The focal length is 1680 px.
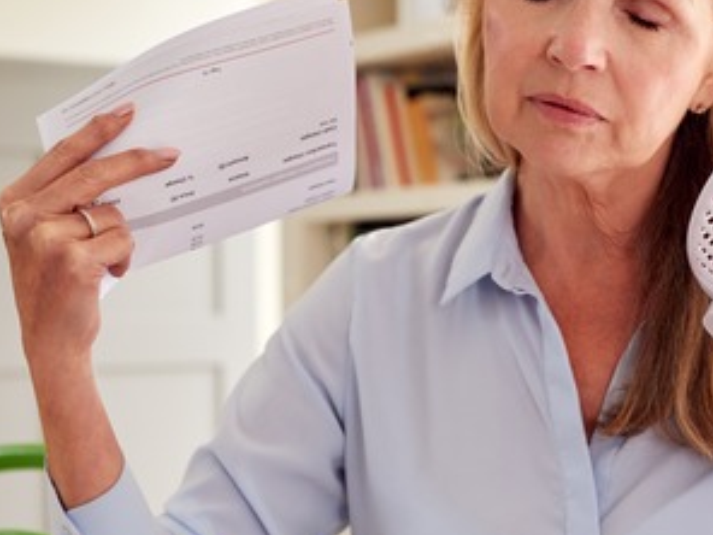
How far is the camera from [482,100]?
4.89 feet

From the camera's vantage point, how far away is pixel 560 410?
1377 mm

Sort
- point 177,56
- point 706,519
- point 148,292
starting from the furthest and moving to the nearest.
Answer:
point 148,292
point 706,519
point 177,56

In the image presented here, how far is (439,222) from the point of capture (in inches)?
61.4

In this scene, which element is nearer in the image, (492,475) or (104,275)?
(104,275)

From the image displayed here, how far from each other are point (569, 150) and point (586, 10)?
11 centimetres

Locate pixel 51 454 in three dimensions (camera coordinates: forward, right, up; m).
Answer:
(1.22, -0.22, -0.14)

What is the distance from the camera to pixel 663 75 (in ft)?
4.23

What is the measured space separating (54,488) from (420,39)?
7.15 feet

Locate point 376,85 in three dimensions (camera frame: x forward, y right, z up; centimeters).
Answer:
(350, 4, 38)

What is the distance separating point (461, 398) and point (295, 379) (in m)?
0.15

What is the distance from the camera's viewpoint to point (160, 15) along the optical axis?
583 centimetres

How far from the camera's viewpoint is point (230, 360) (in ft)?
20.4

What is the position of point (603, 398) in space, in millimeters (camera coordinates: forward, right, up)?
(1411, 209, -111)

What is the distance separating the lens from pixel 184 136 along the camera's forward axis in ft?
3.72

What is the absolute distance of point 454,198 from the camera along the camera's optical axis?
3.22 meters

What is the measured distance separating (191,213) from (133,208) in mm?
39

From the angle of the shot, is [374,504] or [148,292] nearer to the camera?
[374,504]

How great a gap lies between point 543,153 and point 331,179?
0.72 feet

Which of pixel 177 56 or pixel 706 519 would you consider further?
pixel 706 519

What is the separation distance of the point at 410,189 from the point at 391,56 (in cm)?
29

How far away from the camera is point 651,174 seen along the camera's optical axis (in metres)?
1.47

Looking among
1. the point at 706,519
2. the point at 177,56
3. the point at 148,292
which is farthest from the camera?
the point at 148,292
